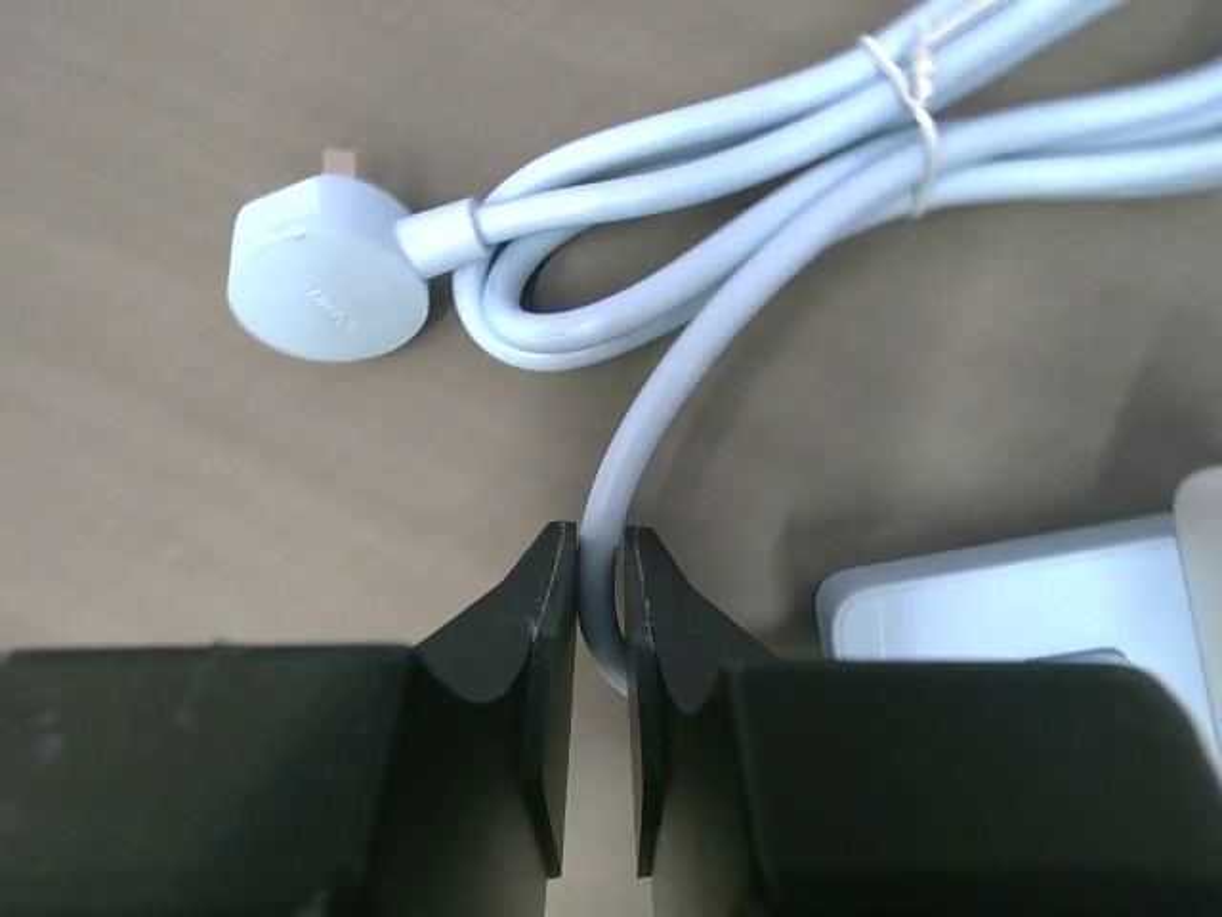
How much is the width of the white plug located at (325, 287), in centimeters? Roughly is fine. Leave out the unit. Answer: 3
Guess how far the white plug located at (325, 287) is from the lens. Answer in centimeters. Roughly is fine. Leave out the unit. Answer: 14
